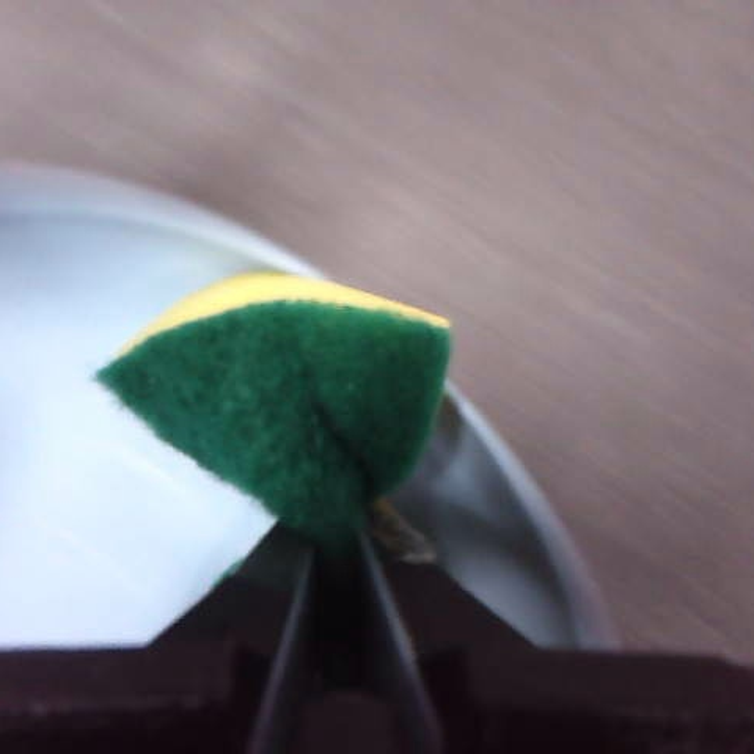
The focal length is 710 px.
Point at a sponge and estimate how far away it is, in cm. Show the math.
Location: (297, 385)
Endpoints: (188, 298), (417, 458)
Size in pixels = sqrt((417 - 188)^2 + (458 - 298)^2) = 279 px
True size: about 4.4 cm
Depth = focal length * true size / size in pixels = 710 * 4.4 / 279 = 11.2 cm
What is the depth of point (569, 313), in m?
0.347
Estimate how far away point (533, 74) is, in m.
0.413
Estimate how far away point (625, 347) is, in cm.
33.9
